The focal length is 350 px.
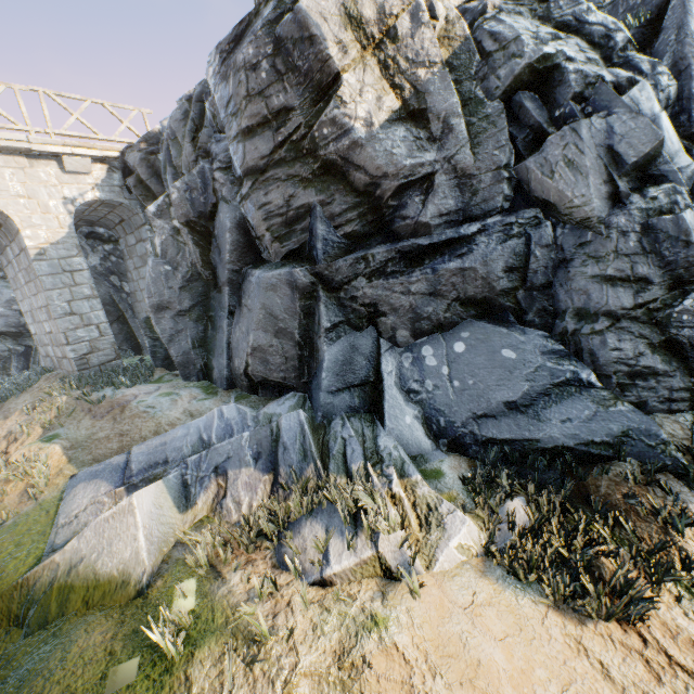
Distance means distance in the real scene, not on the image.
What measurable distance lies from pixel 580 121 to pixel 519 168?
0.89 metres

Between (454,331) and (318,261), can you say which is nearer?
(454,331)

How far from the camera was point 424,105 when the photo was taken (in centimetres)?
552

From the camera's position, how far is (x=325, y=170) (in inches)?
243

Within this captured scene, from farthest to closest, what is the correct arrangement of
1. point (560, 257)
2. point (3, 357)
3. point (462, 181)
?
point (3, 357) → point (462, 181) → point (560, 257)

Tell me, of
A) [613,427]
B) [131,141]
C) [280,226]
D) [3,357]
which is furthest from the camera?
[3,357]

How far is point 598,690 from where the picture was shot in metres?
2.46

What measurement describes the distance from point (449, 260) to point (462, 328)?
1130 mm

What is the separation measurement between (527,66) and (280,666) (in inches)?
299

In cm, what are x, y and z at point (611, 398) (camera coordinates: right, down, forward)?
(333, 65, 438)

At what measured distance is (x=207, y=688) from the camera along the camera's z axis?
2.45m

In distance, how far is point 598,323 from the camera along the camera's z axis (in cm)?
475

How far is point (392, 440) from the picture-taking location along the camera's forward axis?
16.9 feet

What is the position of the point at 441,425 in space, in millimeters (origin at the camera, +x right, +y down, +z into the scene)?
(1465, 1214, 5359)

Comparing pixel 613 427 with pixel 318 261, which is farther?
pixel 318 261

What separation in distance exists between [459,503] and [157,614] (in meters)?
3.08

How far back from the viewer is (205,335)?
8.40 metres

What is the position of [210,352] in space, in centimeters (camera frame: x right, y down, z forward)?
(-326, 14, 830)

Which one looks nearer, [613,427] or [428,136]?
[613,427]

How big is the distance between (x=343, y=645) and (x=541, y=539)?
213cm

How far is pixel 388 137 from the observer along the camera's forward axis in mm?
5582

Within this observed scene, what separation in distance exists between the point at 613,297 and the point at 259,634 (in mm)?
5532

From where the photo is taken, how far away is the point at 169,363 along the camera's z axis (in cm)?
1018
